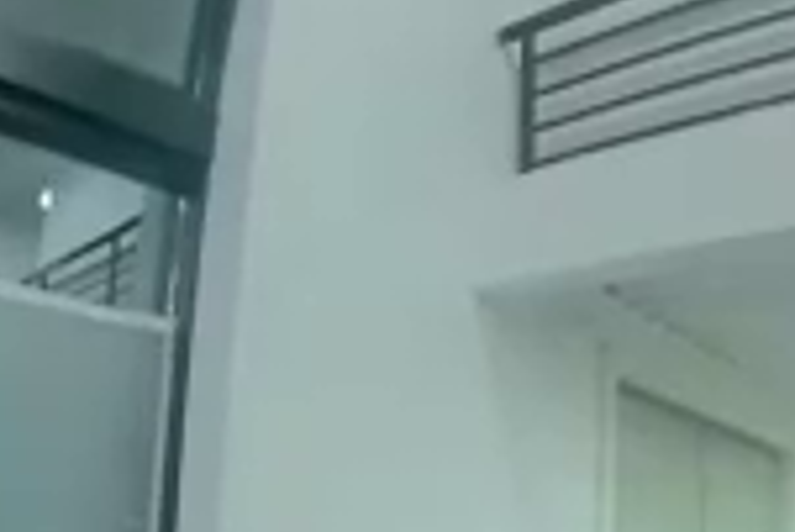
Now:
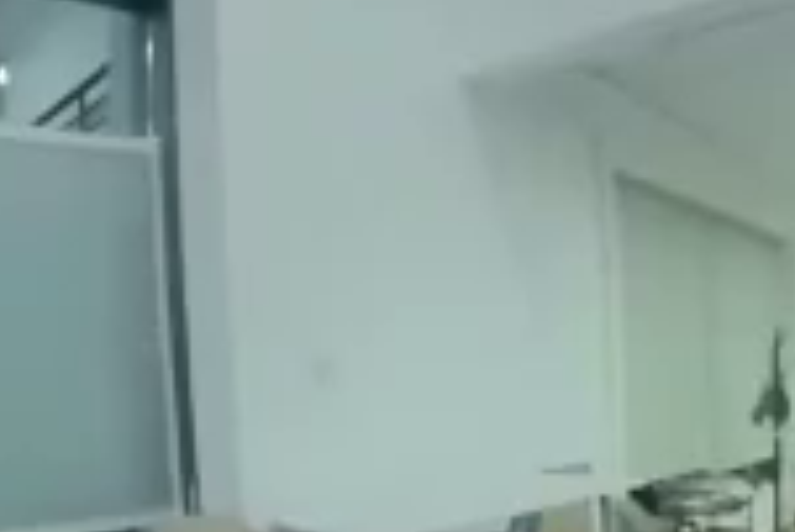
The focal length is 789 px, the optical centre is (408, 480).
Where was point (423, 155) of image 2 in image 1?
[431, 360]
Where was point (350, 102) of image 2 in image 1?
[365, 305]
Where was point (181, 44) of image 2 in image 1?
[210, 229]
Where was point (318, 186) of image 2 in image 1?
[324, 386]
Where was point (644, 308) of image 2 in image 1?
[636, 516]
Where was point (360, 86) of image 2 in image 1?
[377, 290]
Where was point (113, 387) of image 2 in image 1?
out of view
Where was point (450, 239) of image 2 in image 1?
[448, 444]
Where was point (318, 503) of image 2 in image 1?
out of view
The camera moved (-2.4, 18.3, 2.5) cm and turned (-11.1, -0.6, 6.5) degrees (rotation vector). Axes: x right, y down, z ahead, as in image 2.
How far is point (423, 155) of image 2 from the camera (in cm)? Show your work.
In image 1: (431, 360)
Lens distortion: too large to triangulate
Depth ≈ 291.8 cm
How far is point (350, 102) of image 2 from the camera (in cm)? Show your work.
In image 1: (365, 305)
Lens distortion: too large to triangulate
Depth ≈ 263.2 cm
